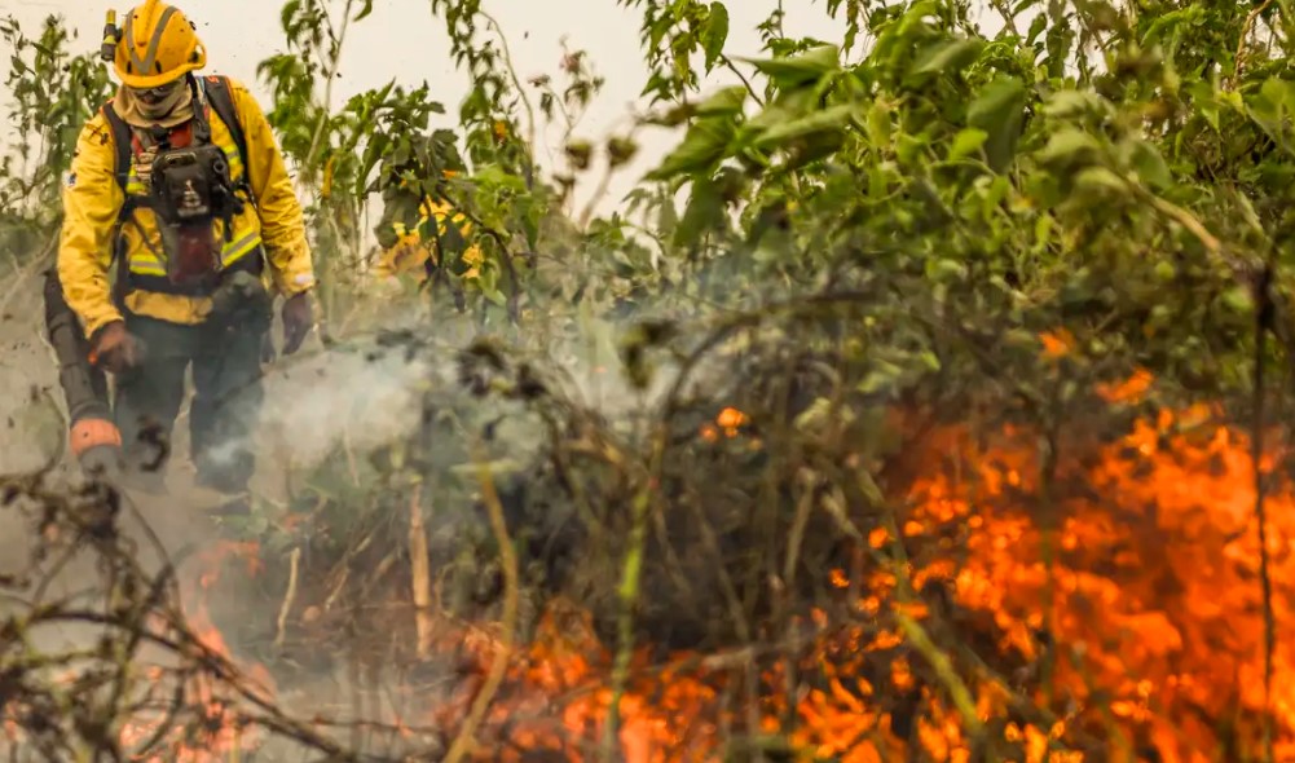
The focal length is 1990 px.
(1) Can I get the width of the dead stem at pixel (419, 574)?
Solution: Around 0.05 meters across.
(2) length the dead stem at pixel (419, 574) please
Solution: Approximately 0.39 meters.
